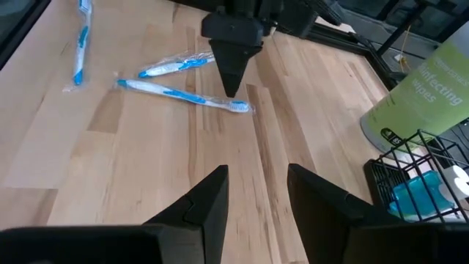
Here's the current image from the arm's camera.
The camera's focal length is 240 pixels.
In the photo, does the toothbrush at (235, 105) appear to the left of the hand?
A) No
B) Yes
B
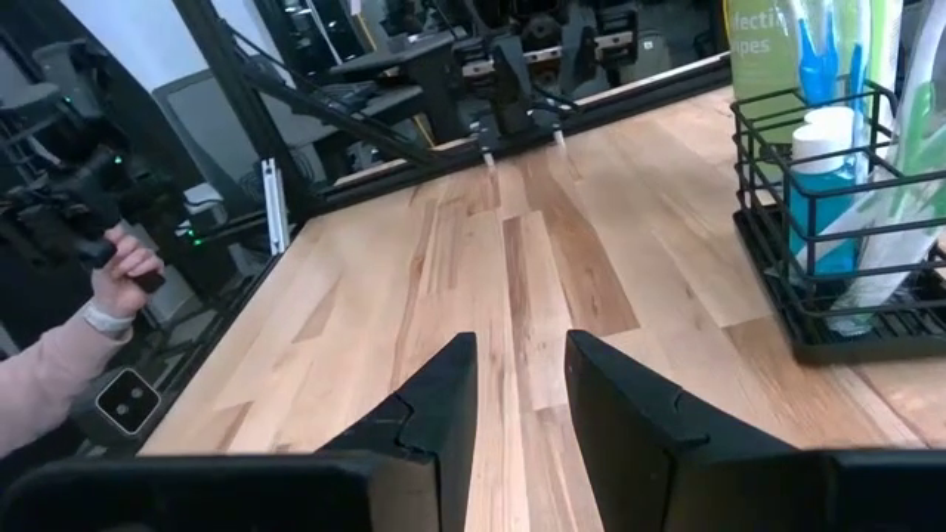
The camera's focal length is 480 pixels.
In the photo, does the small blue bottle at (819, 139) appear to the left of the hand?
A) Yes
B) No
B
